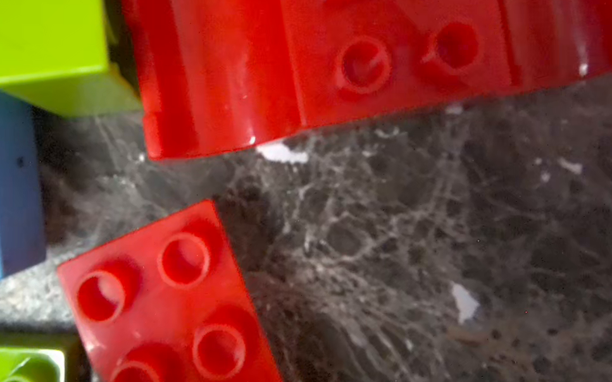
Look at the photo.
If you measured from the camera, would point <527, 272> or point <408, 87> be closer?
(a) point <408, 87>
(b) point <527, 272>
a
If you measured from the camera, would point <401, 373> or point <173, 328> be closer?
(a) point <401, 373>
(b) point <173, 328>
b
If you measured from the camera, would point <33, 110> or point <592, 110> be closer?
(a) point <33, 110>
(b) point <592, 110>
a
